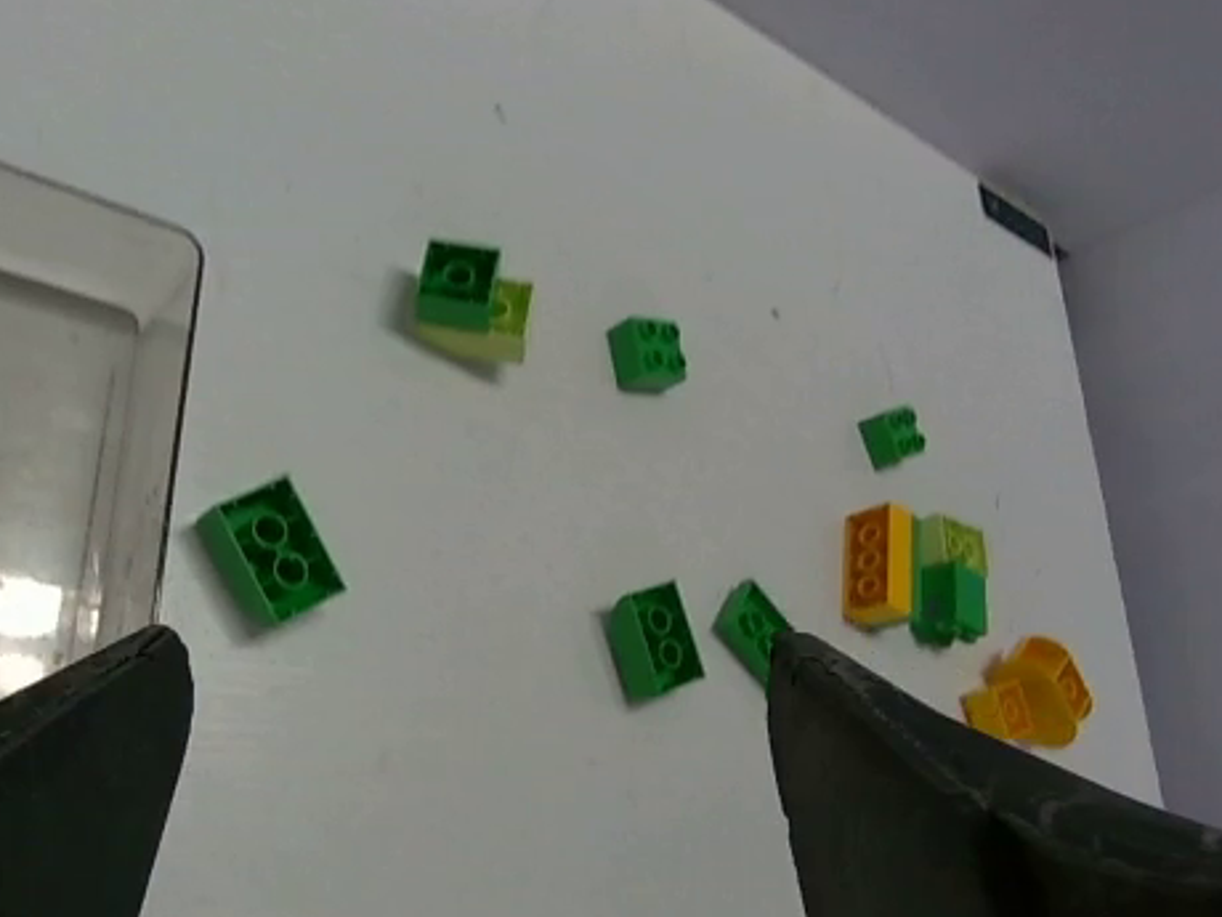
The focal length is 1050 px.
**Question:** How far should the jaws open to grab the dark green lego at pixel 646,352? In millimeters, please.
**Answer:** 35 mm

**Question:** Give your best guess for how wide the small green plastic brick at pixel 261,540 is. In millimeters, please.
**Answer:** 36 mm

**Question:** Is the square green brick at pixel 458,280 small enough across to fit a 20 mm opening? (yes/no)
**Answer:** no

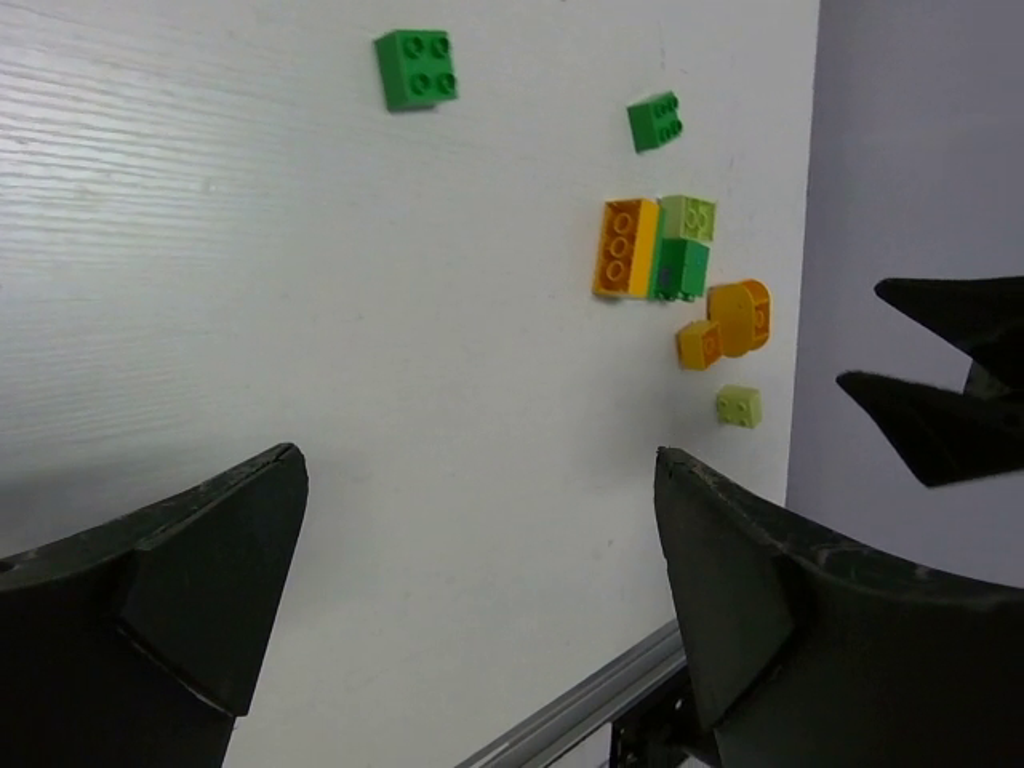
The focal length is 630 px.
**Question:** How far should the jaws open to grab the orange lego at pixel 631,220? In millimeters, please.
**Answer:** 37 mm

